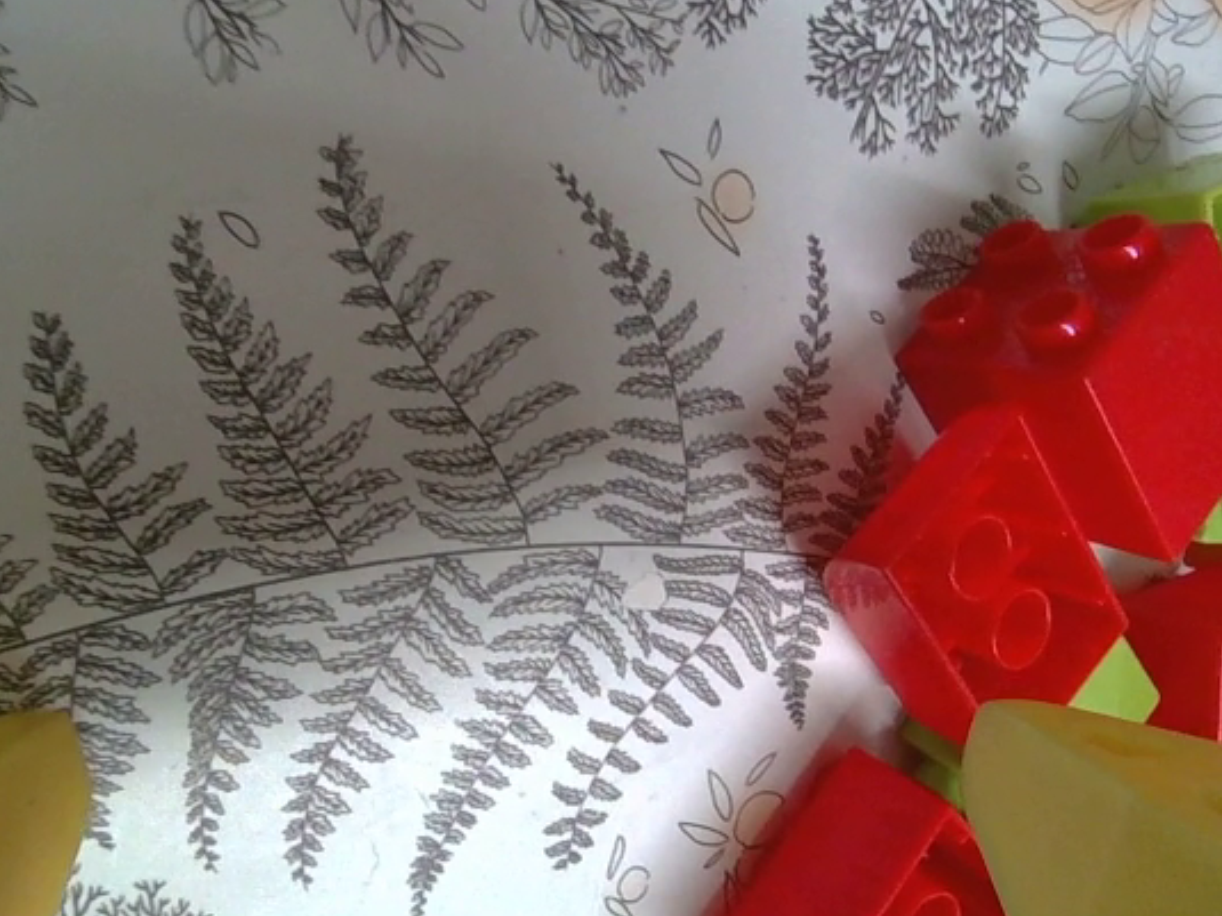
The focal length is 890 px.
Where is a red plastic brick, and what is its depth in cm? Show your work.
Pixel: (969, 585)
Edge pixels: (860, 640), (1075, 528)
Size in pixels = sqrt((1075 - 860)^2 + (640 - 528)^2) = 242 px
Physical size ≈ 3.5 cm
Depth = focal length * physical size / size in pixels = 890 * 3.5 / 242 = 12.9 cm
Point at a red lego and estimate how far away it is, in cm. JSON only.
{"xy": [873, 878], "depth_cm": 12.9}
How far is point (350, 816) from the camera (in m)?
0.12
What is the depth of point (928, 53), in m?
0.14
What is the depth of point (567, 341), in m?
0.12
